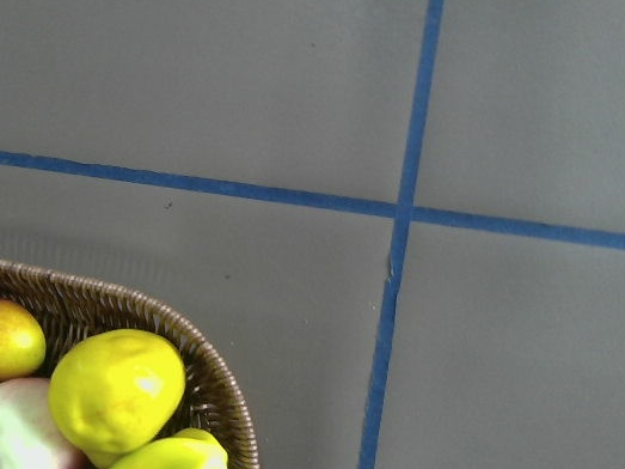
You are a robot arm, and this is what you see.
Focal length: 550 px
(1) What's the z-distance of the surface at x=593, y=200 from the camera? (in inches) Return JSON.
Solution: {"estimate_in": 14.0}
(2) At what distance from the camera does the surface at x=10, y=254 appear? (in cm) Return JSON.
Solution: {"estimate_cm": 38.7}
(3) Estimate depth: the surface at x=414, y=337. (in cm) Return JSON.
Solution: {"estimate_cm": 36.2}
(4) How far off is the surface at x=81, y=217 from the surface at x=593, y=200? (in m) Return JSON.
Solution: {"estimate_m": 0.342}
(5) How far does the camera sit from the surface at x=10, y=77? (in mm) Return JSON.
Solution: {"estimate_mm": 396}
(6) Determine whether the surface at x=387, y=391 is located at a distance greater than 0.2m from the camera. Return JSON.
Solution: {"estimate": true}
